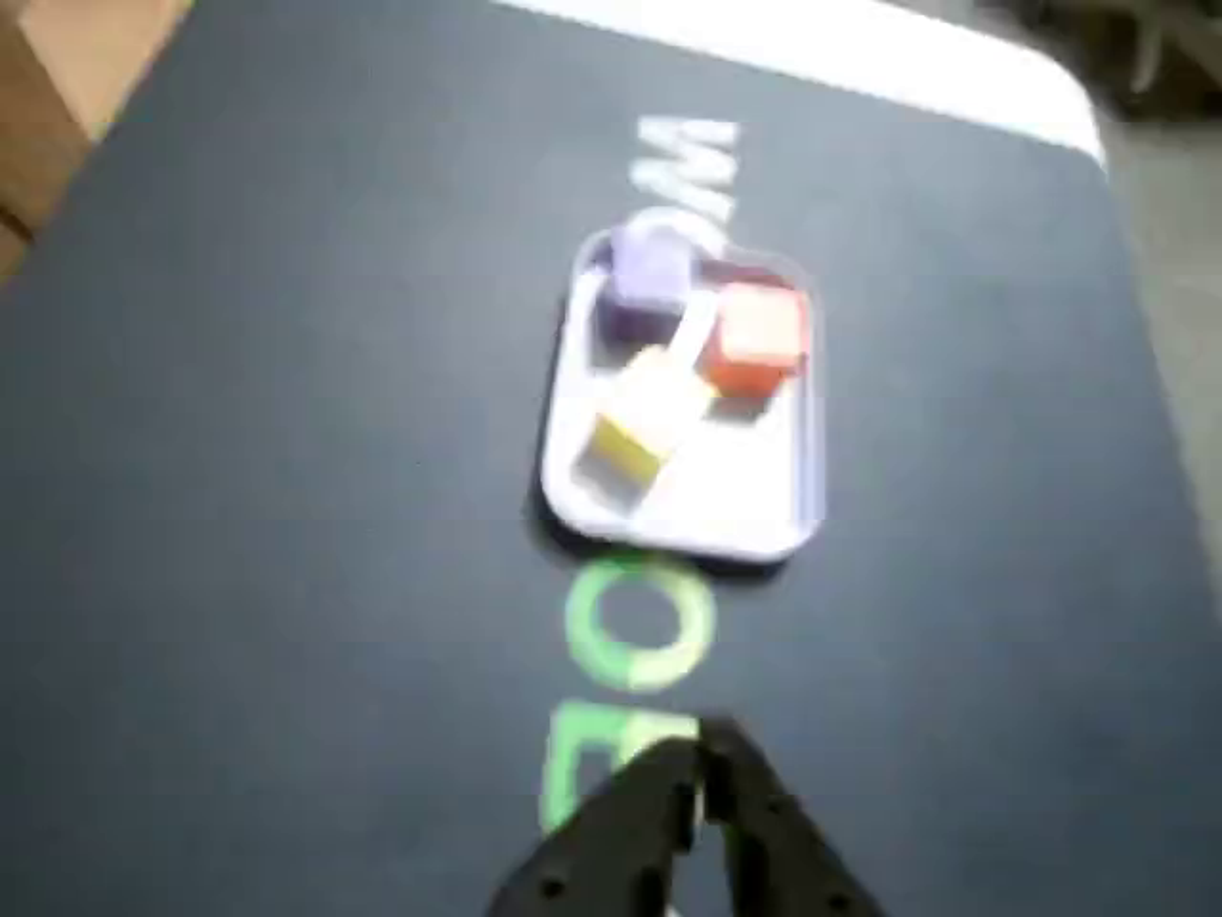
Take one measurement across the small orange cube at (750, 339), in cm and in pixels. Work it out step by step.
Physical span ~ 2.7 cm
Edge pixels: (714, 334), (806, 349)
Span in pixels = sqrt((806 - 714)**2 + (349 - 334)**2) = 93 px
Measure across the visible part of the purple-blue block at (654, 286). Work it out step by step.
Physical span ~ 2.2 cm
Edge pixels: (610, 277), (688, 294)
Span in pixels = sqrt((688 - 610)**2 + (294 - 277)**2) = 80 px
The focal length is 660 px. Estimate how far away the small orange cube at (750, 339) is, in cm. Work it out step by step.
Depth = focal length * physical span / span in pixels = 660 * 2.7 / 93 = 19.2 cm
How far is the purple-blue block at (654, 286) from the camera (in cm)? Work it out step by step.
Depth = focal length * physical span / span in pixels = 660 * 2.2 / 80 = 18.2 cm
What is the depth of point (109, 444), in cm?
15.2
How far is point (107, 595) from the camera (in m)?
0.142
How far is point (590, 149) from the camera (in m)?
0.221
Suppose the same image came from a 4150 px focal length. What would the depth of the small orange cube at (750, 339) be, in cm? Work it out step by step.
Depth = focal length * physical span / span in pixels = 4150 * 2.7 / 93 = 120.5 cm
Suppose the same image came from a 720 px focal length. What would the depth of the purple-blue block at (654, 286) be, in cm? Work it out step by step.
Depth = focal length * physical span / span in pixels = 720 * 2.2 / 80 = 19.8 cm
